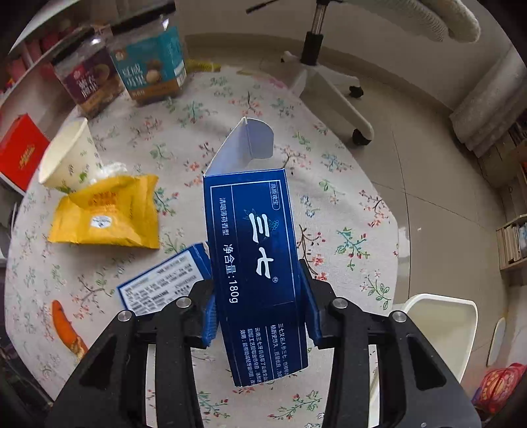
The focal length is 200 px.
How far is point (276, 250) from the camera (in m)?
0.09
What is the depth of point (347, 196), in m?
0.21
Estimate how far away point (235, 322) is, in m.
0.08
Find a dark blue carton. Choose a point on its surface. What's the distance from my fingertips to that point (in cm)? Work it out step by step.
Where the fingertips would meet: pixel (265, 271), depth ~ 12.9 cm
Dark blue carton: pixel (247, 207), depth ~ 9.0 cm
Forward = object depth - fingertip depth = 9.0 - 12.9 = -3.9 cm
Right of the fingertips ~ -0.8 cm
Down from the fingertips ~ -4.0 cm
Total distance = sqrt(forward**2 + right**2 + down**2) = sqrt((-3.9)**2 + (-0.8)**2 + (-4.0)**2) = 5.6 cm
